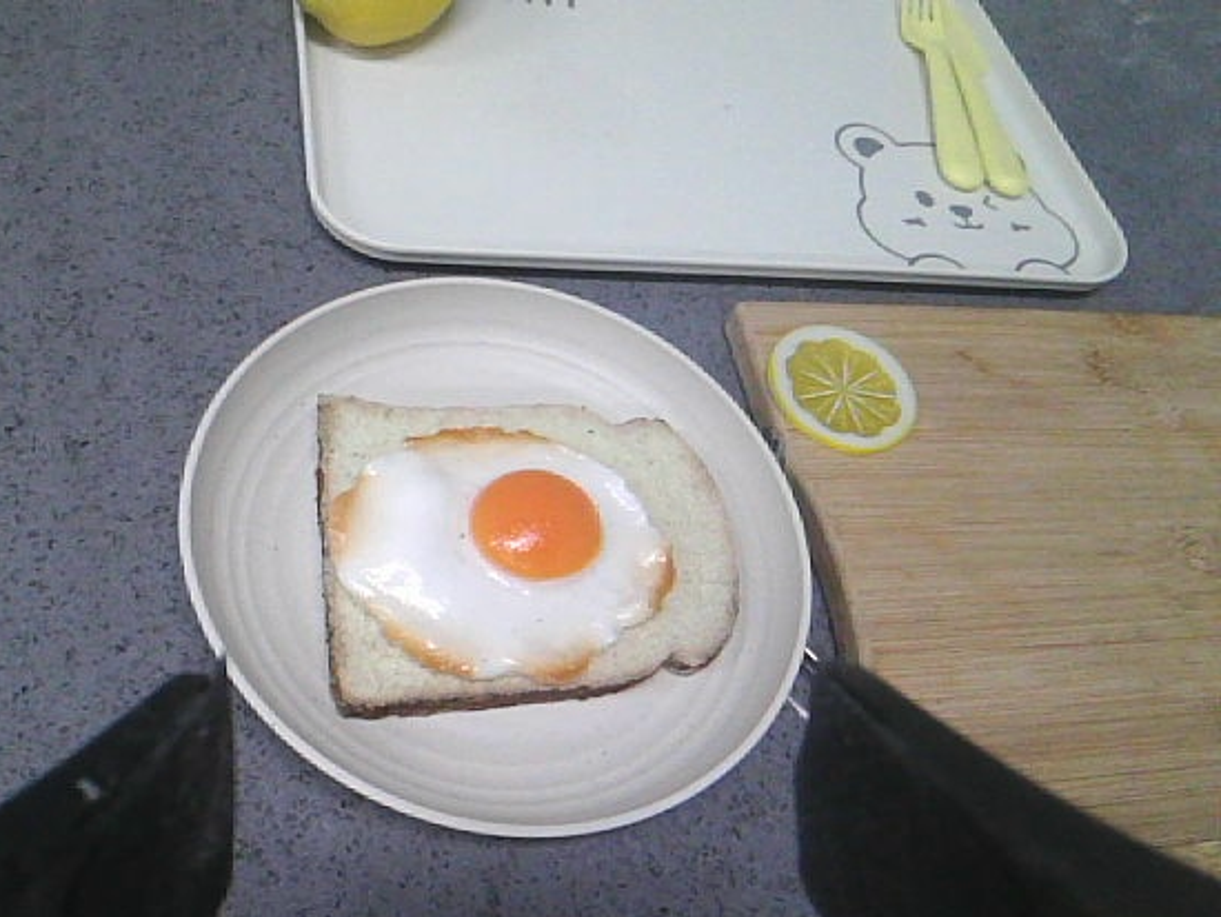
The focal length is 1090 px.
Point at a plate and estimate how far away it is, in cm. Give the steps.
Position in the image: (571, 767)
Edges: (208, 413), (781, 700)
Size in pixels = sqrt((781 - 208)^2 + (700 - 413)^2) = 641 px
Real size ≈ 19.5 cm
Depth = focal length * real size / size in pixels = 1090 * 19.5 / 641 = 33.2 cm
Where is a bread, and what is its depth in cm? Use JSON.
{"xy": [380, 682], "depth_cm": 30.8}
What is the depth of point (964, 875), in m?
0.081
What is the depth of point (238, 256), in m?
0.408
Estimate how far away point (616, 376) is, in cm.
39.6
